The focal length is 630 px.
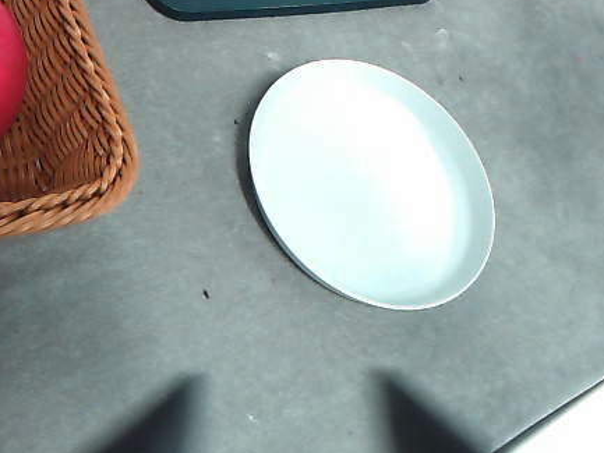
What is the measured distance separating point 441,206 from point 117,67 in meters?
0.240

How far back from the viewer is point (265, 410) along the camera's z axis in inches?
13.60

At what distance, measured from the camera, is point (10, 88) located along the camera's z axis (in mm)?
289

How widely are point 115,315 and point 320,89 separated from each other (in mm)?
218

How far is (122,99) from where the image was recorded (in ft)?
1.272

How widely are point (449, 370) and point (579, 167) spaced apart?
0.814 ft

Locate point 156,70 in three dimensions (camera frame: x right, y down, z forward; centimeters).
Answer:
(-9.3, -10.0, 40.8)

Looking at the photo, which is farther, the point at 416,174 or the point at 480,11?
the point at 480,11

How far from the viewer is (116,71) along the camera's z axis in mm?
394

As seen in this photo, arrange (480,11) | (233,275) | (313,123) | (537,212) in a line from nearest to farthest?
(233,275)
(313,123)
(537,212)
(480,11)

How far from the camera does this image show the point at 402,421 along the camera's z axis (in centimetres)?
9.8

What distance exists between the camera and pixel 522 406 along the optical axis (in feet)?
1.380

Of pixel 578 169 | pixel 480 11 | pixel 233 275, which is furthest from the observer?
pixel 480 11

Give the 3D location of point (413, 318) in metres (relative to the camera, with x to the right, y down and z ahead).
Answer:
(0.073, 0.060, 0.413)

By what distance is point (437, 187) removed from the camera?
0.465m

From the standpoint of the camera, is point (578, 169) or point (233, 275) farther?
point (578, 169)

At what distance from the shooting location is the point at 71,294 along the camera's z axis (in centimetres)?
32.6

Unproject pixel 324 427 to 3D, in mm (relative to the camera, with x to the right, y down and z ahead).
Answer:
(13, 113, 356)

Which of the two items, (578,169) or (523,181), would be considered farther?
(578,169)

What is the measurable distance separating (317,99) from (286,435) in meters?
0.231

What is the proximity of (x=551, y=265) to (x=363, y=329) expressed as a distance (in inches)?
7.17

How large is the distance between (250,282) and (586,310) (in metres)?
0.270

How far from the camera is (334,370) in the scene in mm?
373
